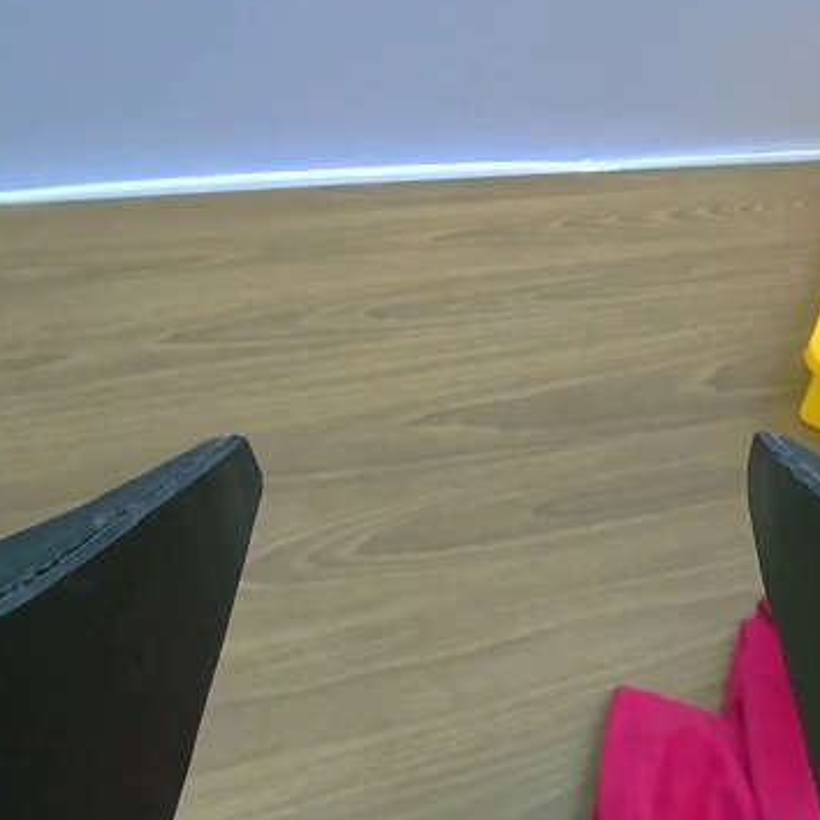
To center on the fabric at pixel (707,797), the arm must translate right.
Counting only the direction the gripper points, the fabric at pixel (707,797) is ahead of the jaw tips by 0.8 cm.
